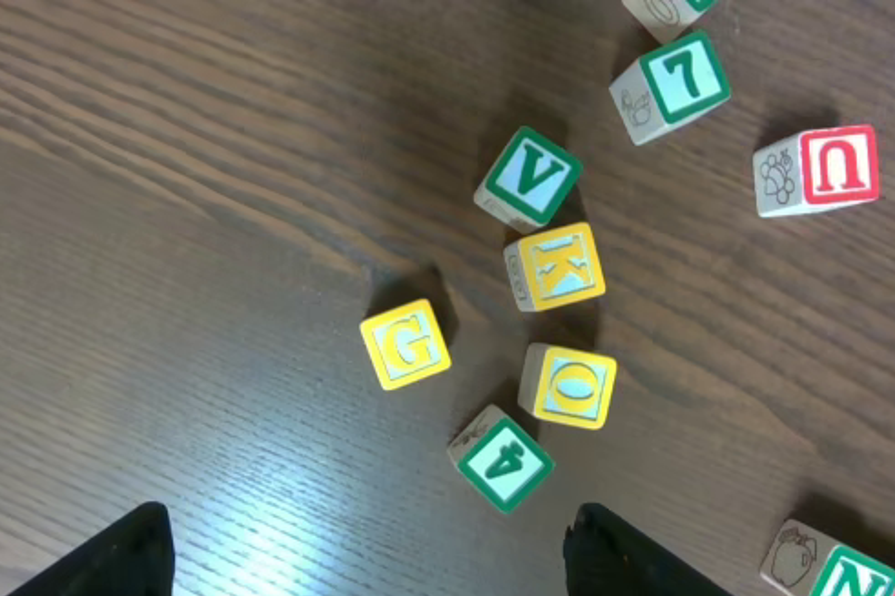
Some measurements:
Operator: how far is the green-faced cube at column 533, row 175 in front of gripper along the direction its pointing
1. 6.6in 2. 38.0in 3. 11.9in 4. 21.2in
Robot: 1.
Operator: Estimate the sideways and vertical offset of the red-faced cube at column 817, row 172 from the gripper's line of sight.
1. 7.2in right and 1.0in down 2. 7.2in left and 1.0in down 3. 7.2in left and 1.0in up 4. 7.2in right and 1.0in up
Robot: 4.
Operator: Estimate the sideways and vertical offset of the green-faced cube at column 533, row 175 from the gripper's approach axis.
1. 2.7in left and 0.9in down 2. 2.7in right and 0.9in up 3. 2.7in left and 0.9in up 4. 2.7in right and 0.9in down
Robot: 2.
